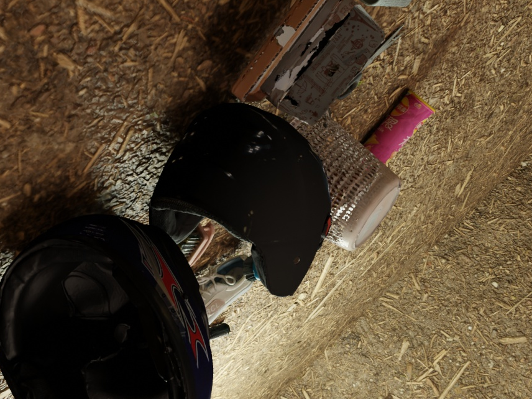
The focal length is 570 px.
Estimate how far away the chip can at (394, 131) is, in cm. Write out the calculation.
Edges: (423, 100), (374, 155)
Physical span across the view ~ 15.9 cm
Span in pixels = sqrt((423 - 374)**2 + (155 - 100)**2) = 74 px
Depth = focal length * physical span / span in pixels = 570 * 15.9 / 74 = 122.5 cm
